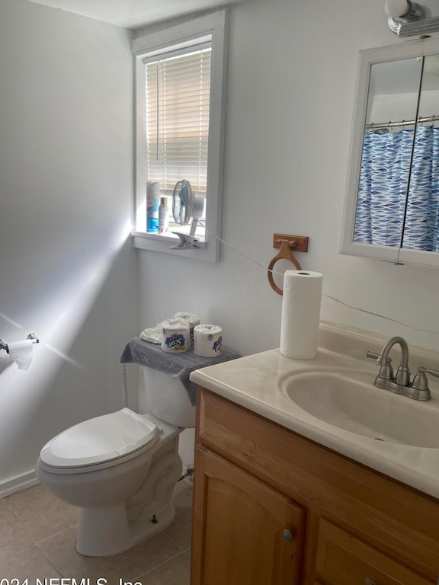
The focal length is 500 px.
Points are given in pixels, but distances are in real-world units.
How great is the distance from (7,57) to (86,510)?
71.2 inches

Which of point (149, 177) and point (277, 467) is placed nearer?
point (277, 467)

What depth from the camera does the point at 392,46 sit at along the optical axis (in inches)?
53.2

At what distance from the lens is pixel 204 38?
2.06 m

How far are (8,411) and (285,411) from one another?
1.51 metres

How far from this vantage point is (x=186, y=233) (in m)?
2.23

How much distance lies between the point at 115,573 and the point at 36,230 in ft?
4.66

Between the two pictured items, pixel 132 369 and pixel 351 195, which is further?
pixel 132 369

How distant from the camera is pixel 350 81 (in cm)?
157

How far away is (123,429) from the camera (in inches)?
77.1

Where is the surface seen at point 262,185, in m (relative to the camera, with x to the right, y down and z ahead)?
(0.16, -0.41, 1.90)

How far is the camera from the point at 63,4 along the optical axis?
2013 mm

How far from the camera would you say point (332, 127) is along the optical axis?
64.5 inches

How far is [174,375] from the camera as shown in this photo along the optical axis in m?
1.90

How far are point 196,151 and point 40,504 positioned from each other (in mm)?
1730

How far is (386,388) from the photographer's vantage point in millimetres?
1398

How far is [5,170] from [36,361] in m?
0.86

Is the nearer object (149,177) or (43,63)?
(43,63)

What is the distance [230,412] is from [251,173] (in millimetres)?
971

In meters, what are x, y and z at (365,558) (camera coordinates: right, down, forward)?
(0.32, 0.58, 1.08)

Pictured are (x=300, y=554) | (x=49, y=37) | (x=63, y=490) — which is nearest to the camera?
(x=300, y=554)

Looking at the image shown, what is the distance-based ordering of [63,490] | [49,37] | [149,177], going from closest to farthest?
[63,490] < [49,37] < [149,177]

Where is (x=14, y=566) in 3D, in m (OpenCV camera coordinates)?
(-0.76, 1.01, 1.84)
